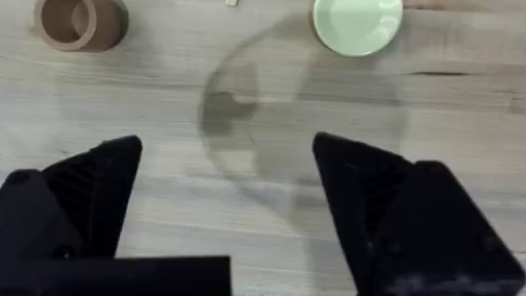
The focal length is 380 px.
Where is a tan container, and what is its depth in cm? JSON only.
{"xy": [86, 33], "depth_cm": 32.9}
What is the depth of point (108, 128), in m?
0.402
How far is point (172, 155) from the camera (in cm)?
39.9
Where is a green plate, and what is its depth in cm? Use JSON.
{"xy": [357, 11], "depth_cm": 35.3}
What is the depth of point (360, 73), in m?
0.367
